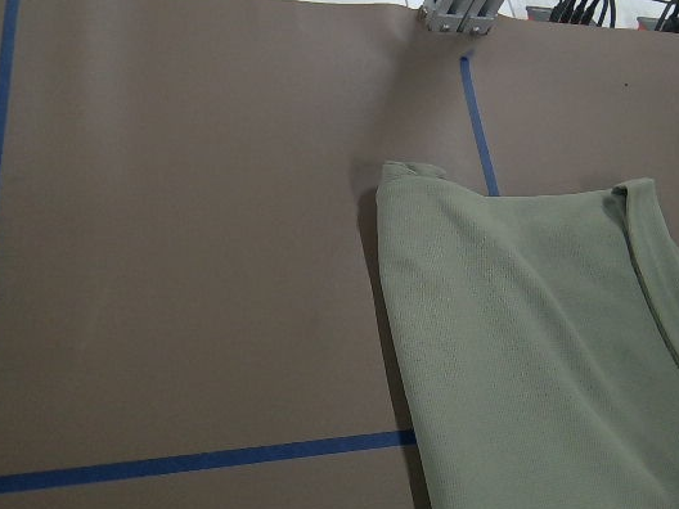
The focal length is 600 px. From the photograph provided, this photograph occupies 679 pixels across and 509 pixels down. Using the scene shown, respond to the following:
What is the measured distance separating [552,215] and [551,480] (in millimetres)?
224

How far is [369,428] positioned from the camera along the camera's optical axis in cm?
42.3

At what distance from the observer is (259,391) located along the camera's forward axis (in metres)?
0.42

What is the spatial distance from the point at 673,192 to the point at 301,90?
37.2 cm

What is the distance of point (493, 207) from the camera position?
1.693ft

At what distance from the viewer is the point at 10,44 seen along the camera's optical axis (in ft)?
1.57

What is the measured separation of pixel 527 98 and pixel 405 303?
26.1cm

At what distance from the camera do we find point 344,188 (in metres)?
0.49

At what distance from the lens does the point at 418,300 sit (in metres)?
0.47

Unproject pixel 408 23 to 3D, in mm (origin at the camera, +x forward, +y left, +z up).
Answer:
(582, -68, 227)

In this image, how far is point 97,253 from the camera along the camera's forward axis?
1.406 feet

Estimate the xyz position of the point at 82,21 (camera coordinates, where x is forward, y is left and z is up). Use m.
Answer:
(0.501, 0.215, 0.196)

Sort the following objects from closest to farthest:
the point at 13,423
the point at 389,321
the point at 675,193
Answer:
the point at 13,423
the point at 389,321
the point at 675,193

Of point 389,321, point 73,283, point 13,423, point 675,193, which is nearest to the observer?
point 13,423

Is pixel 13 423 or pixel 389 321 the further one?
pixel 389 321

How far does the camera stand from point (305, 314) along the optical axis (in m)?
0.45

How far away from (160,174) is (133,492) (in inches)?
8.93

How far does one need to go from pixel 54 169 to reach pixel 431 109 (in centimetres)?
32.0

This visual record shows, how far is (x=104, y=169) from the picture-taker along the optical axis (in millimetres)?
455

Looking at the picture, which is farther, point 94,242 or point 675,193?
point 675,193

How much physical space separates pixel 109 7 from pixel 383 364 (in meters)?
0.38

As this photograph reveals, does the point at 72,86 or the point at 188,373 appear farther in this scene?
the point at 72,86

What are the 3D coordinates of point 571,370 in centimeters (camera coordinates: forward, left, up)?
(47.1, -18.4, -9.2)
